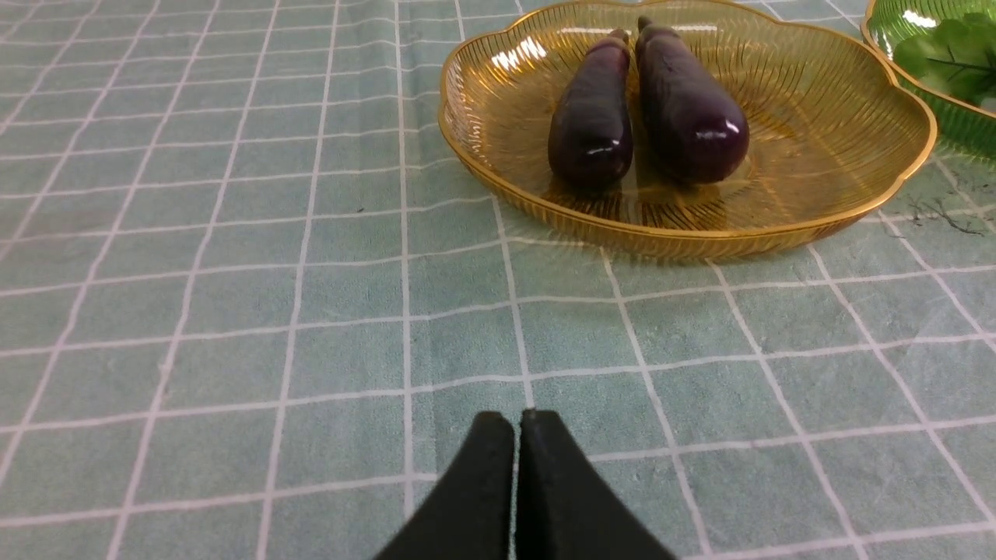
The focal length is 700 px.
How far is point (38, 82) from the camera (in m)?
0.476
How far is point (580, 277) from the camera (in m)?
0.319
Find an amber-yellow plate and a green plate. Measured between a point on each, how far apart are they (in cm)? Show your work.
Amber-yellow plate: pixel (842, 129), depth ≈ 39.2 cm
Green plate: pixel (890, 24), depth ≈ 44.8 cm
Gap across the image ≈ 9.8 cm
Depth gap = 44.8 - 39.2 = 5.6 cm
Straight-line distance = √(gap across the image² + depth gap²) = √(9.8² + 5.6²) = 11.3 cm
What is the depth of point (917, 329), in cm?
29.8
